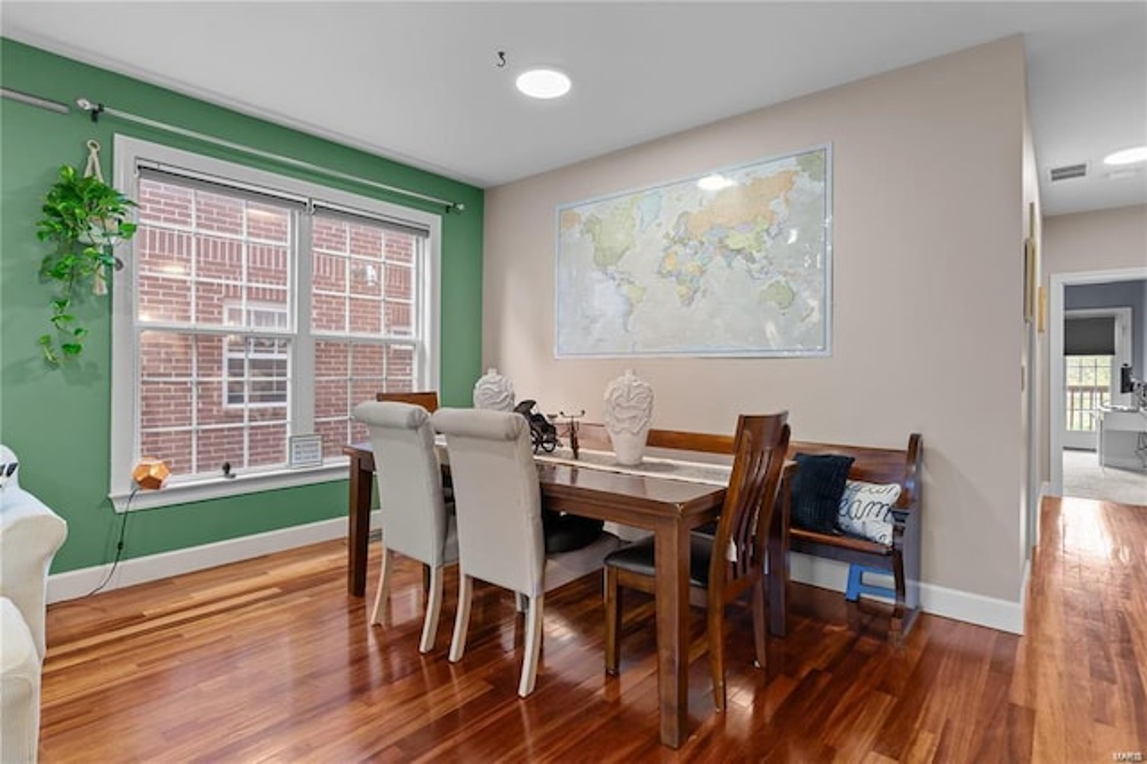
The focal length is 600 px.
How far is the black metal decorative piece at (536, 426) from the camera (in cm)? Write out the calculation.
Opposite edges: (525, 399), (552, 452)
True size ≈ 28.4 cm
Size in the image = √((552 − 525)² + (452 − 399)²) = 59 px
Depth = focal length × true size ÷ size in the image = 600 × 28.4 ÷ 59 = 288.8 cm
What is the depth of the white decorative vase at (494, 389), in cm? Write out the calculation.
Opposite edges: (494, 368), (494, 410)
True size ≈ 20.1 cm
Size in the image = 410 − 368 = 42 px
Depth = focal length × true size ÷ size in the image = 600 × 20.1 ÷ 42 = 287.1 cm
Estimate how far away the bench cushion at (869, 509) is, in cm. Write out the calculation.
Opposite edges: (895, 483), (884, 545)
True size ≈ 28.4 cm
Size in the image = √((895 − 884)² + (545 − 483)²) = 63 px
Depth = focal length × true size ÷ size in the image = 600 × 28.4 ÷ 63 = 270.5 cm
